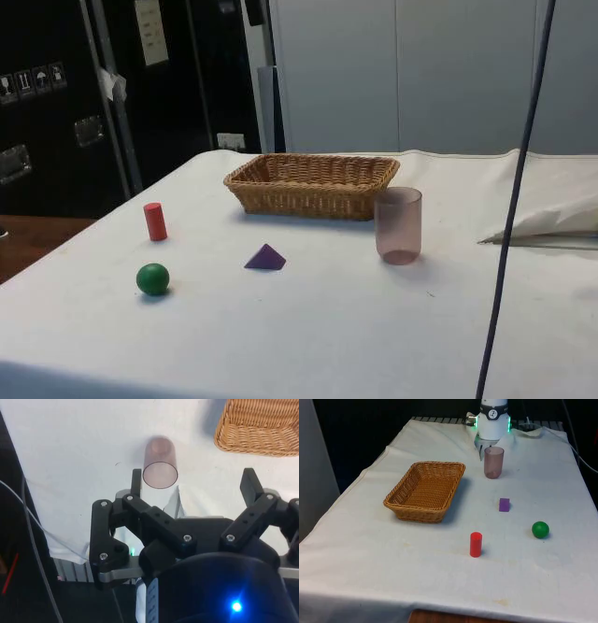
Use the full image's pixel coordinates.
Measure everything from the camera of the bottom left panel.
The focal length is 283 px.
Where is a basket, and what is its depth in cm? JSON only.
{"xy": [261, 431], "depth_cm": 56.0}
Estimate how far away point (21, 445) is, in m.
0.624
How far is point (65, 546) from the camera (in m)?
0.903
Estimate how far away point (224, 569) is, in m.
0.111
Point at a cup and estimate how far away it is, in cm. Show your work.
Location: (160, 468)
Edges: (144, 462), (176, 462)
Apparent size = 176 - 144 = 32 px
Physical size ≈ 6.2 cm
Distance = focal length * physical size / apparent size = 283 * 6.2 / 32 = 54.8 cm
